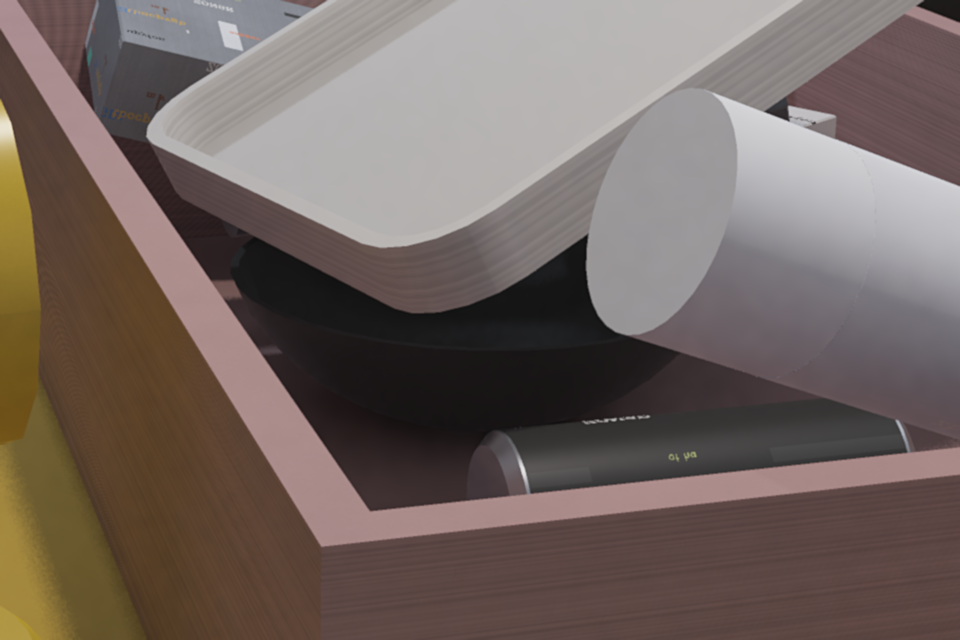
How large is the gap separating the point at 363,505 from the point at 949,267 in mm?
158

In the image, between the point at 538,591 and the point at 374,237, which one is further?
the point at 374,237

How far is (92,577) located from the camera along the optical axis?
69.2 cm

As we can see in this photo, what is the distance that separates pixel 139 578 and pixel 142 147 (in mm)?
382

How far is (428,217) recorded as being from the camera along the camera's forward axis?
69.6cm

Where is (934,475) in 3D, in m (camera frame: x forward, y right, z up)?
(0.477, 0.098, -0.033)

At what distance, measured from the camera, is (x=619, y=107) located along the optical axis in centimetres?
70.8

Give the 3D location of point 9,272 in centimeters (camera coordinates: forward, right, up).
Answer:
(49.9, -10.6, 1.1)

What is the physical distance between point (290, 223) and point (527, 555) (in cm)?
27.1

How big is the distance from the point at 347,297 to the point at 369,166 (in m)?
0.145

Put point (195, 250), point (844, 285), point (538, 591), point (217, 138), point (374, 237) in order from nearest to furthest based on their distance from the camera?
point (538, 591) → point (844, 285) → point (374, 237) → point (217, 138) → point (195, 250)

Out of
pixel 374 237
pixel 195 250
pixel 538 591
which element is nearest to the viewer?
pixel 538 591

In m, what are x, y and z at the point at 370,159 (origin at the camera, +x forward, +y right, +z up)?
(0.753, -0.037, 0.055)

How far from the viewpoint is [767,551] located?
469 mm

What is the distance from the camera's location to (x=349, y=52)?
0.847 m

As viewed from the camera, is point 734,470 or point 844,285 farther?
point 734,470

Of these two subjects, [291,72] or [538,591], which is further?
[291,72]

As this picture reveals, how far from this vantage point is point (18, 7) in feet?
3.058

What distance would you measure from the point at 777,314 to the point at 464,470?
0.283 meters

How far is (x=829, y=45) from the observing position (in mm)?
678

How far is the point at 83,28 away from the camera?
0.978 m

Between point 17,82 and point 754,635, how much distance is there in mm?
472

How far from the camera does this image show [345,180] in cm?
74.7
